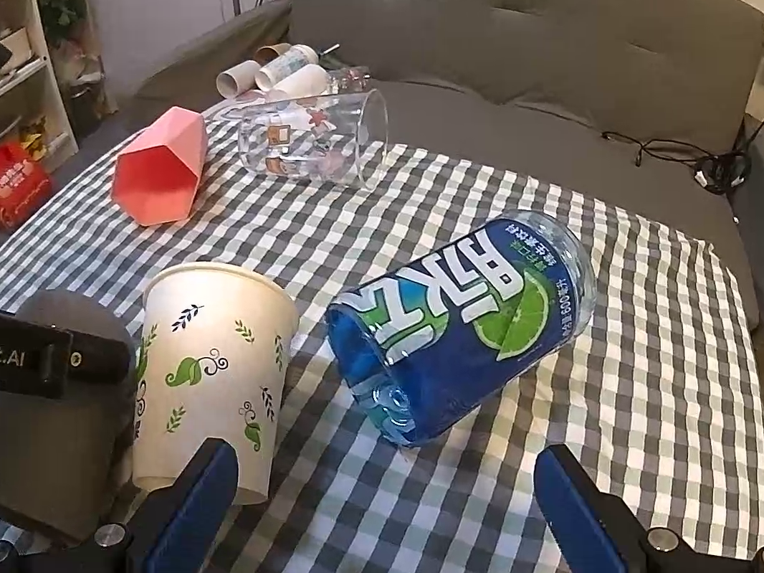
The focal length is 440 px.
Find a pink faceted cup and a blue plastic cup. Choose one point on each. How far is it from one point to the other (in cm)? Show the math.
Pink faceted cup: pixel (163, 168), depth ≈ 25.7 cm
Blue plastic cup: pixel (460, 326), depth ≈ 15.1 cm
Gap in the image plane ≈ 20.6 cm
Depth gap = 25.7 - 15.1 = 10.6 cm
Distance = √(gap in the image plane² + depth gap²) = √(20.6² + 10.6²) = 23.2 cm
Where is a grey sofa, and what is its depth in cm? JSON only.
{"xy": [532, 25], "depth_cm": 76.9}
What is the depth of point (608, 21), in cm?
68.9
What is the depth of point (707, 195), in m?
0.721
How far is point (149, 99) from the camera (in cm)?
71.7
